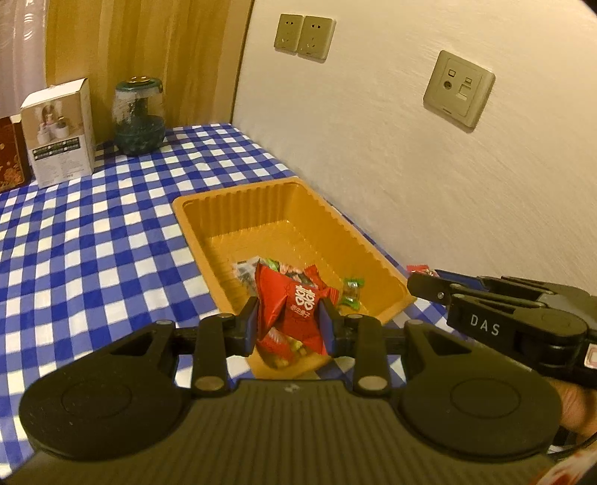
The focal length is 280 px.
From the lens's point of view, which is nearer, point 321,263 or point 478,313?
point 478,313

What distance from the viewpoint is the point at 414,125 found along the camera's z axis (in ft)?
1.17

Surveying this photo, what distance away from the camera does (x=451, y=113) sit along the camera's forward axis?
0.30 meters

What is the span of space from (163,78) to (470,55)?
25.06 inches

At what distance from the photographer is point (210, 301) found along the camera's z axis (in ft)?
1.06

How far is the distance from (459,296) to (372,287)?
8.60 inches

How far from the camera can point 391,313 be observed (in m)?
0.28

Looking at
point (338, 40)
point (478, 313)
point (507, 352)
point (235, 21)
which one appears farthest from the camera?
point (235, 21)

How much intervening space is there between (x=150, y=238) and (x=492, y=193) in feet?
1.57

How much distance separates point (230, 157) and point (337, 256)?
34.8 cm

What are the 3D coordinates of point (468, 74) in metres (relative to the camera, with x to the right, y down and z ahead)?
(0.228, -0.206, 0.258)

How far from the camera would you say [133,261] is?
0.34 meters

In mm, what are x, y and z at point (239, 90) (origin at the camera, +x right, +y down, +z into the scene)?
(-140, -399, 687)

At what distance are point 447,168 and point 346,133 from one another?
0.19m

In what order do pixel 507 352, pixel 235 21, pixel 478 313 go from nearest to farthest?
pixel 507 352, pixel 478 313, pixel 235 21

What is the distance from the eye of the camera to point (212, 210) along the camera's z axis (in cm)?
38.2

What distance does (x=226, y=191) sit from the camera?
38.8 centimetres

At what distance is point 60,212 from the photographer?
36.6 centimetres

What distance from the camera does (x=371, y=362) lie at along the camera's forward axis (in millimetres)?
69

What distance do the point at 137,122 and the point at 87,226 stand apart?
251 millimetres

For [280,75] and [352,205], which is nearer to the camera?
[352,205]

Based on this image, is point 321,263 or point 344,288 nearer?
point 344,288

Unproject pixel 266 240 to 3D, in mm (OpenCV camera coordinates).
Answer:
(-35, 8, 422)
